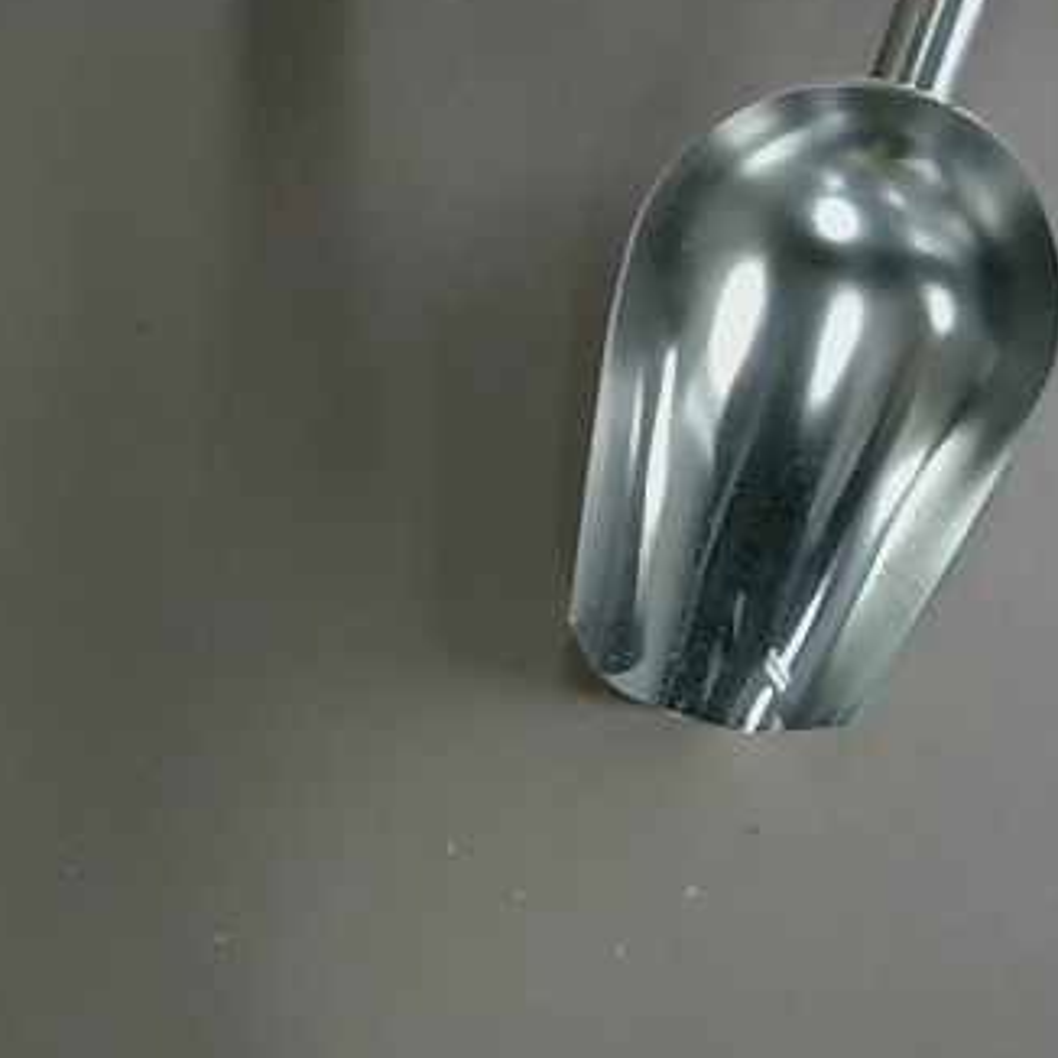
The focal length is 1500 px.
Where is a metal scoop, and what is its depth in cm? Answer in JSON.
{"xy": [822, 417], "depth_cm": 33.3}
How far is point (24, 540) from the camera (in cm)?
33.9
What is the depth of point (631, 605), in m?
0.332
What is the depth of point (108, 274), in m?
0.346
